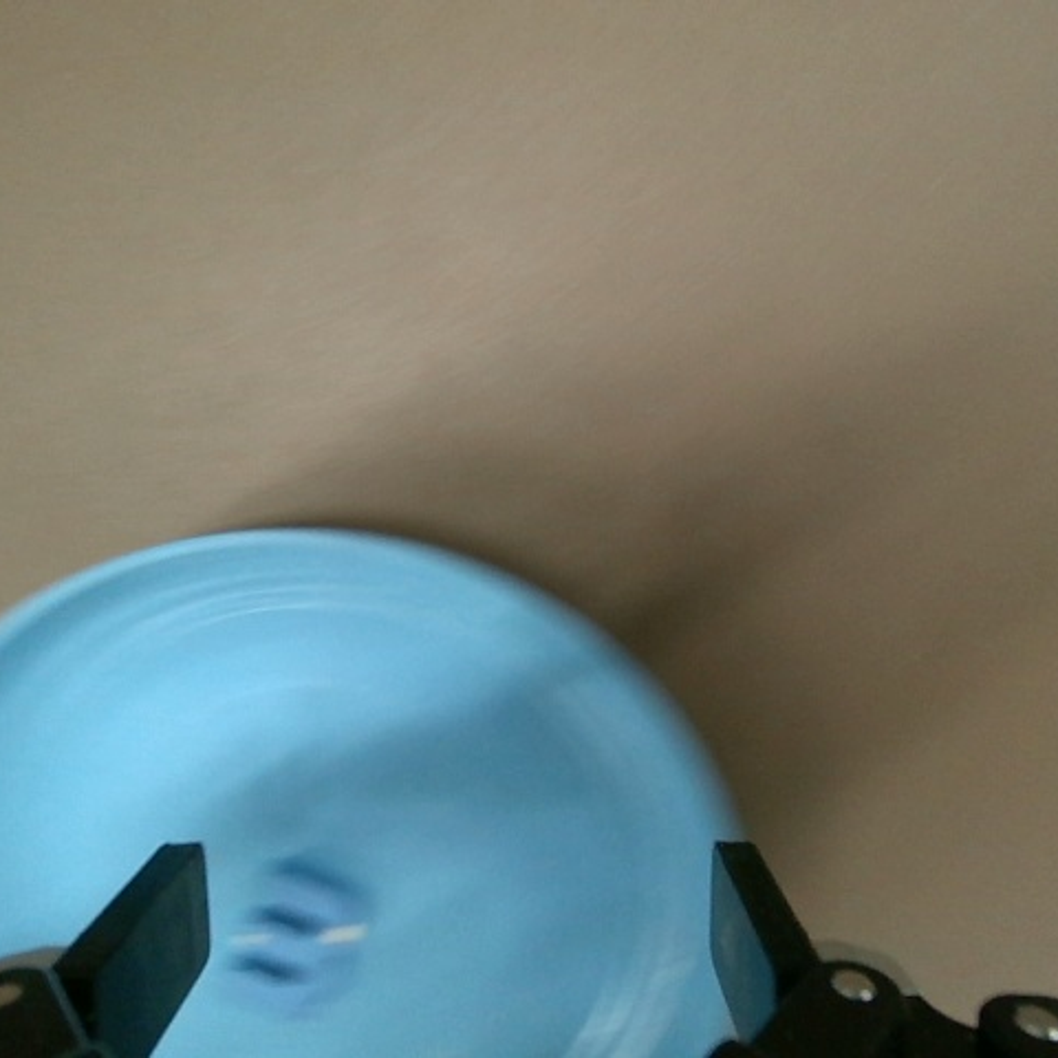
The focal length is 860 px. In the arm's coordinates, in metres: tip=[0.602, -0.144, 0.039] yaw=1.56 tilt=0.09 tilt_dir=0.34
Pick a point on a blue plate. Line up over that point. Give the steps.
Blue plate: at (137, 704)
Spot straight below the gripper: (467, 771)
Error right in the picture ~ -0.076 m
Error up in the picture ~ 0.019 m
Picture right, in the arm's axes = (cos(yaw), sin(yaw)) = (cos(1.56), sin(1.56)) = (0.011, 1.000)
Picture up, in the arm's axes = (-sin(yaw), cos(yaw)) = (-1.000, 0.011)
Move = error right * picture right + error up * picture up = -0.076 * (0.011, 1.000) + 0.019 * (-1.000, 0.011) = (-0.020, -0.076) m
Goal = tip + move = (0.602, -0.144) + (-0.020, -0.076) = (0.582, -0.220) m
Distance to move = sqrt((-0.020)**2 + (-0.076)**2) = 0.079 m
Lined up before the move (within 0.02 m)? 0.079 >= 0.02, so no
